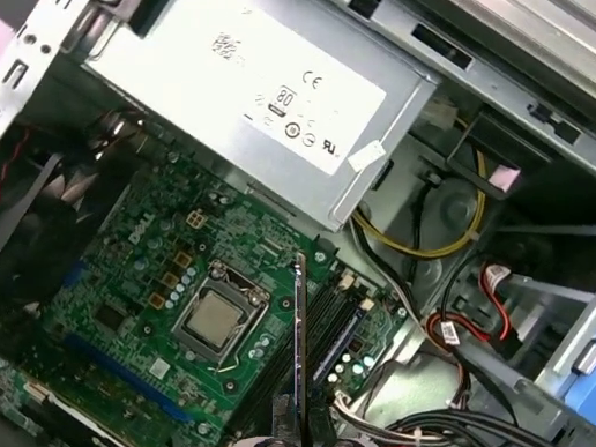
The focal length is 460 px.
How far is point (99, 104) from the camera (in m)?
0.247
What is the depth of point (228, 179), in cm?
34.6
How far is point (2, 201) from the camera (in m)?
0.199
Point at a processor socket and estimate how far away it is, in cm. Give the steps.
Pixel: (229, 305)
Edge pixels: (198, 354), (245, 277)
Span in pixels = √((245 − 198)² + (354 − 277)²) = 90 px
Actual span ≈ 6.7 cm
Depth = focal length × actual span / span in pixels = 460 × 6.7 / 90 = 34.2 cm
